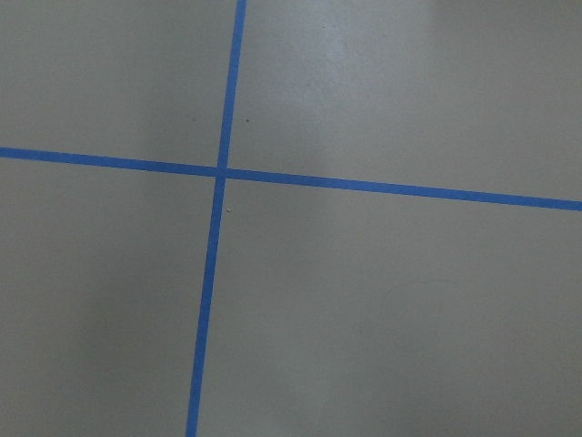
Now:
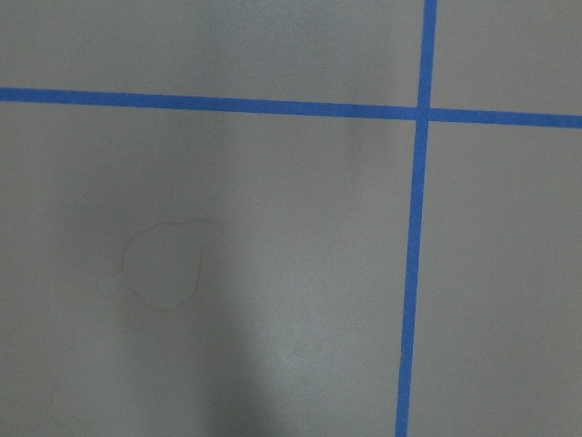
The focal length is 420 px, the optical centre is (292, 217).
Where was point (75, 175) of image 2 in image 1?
[347, 241]
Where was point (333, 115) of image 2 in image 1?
[536, 205]
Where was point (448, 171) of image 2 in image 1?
out of view
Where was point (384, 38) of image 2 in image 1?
[569, 153]
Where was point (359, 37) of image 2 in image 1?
[552, 152]
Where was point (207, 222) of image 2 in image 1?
[444, 282]
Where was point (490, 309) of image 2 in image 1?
out of view
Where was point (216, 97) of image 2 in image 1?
[452, 189]
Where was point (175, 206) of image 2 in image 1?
[420, 268]
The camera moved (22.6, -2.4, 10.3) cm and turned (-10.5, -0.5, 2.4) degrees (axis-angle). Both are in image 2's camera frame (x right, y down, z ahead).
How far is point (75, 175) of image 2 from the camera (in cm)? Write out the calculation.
Same point in image 1: (347, 241)
Lens distortion: small
Corrected for the turn = (347, 241) rotated by (10.5, 0.5, -2.4) degrees = (350, 161)
Parallax in x = 350 - 75 = 275 px
Pixels from centre = 350 - 292 = 58 px
Depth = (focal length * move right - pixels from centre * move ahead) / parallax = (420 * 22.6 - 58 * 10.3) / 275 = (9492 - 597.4) / 275 = 8894.6 / 275 = 32.3 cm
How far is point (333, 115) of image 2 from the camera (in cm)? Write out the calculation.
Same point in image 1: (536, 205)
Lens distortion: small
Corrected for the turn = (536, 205) rotated by (10.5, 0.5, -2.4) degrees = (545, 116)
Parallax in x = 545 - 333 = 212 px
Pixels from centre = 545 - 292 = 253 px
Depth = (focal length * move right - pixels from centre * move ahead) / parallax = (420 * 22.6 - 253 * 10.3) / 212 = (9492 - 2605.9) / 212 = 6886.1 / 212 = 32.5 cm
